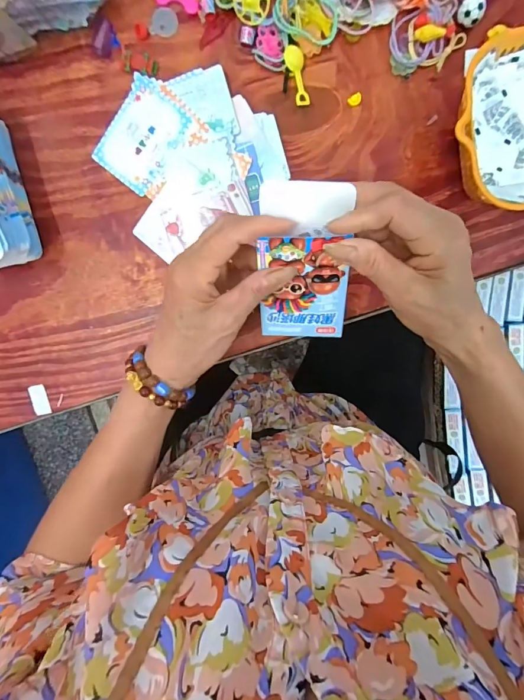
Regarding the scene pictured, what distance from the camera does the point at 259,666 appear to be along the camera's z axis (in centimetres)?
16.3

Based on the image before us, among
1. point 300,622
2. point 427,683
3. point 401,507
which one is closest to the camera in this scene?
point 427,683

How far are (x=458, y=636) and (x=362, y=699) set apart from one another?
0.164 ft

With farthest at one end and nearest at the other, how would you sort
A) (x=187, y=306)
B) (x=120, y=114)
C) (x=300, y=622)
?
(x=120, y=114)
(x=187, y=306)
(x=300, y=622)

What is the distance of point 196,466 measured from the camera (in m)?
0.288

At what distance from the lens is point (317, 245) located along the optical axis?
9.85 inches

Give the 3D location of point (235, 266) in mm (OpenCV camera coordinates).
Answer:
(-21, -65, 286)

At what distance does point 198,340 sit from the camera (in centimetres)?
25.3

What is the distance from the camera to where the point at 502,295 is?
0.473m

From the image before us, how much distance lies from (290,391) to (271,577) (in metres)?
0.251

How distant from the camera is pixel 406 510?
21.2 cm

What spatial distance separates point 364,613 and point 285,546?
0.050m

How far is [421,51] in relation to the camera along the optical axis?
13.49 inches

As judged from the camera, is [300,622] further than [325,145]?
No

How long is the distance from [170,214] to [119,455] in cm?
22.8

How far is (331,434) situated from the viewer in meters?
0.275

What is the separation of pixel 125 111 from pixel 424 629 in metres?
0.445

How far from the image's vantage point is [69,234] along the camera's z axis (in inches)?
14.69

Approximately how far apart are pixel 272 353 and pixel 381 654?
2.823 ft

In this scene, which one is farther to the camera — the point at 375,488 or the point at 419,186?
the point at 419,186

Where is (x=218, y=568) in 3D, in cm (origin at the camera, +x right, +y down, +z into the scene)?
(-2.3, 11.4, 19.3)

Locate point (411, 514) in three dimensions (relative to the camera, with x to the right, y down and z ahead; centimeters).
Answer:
(8.5, 9.3, 20.9)

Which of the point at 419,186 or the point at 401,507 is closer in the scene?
the point at 401,507
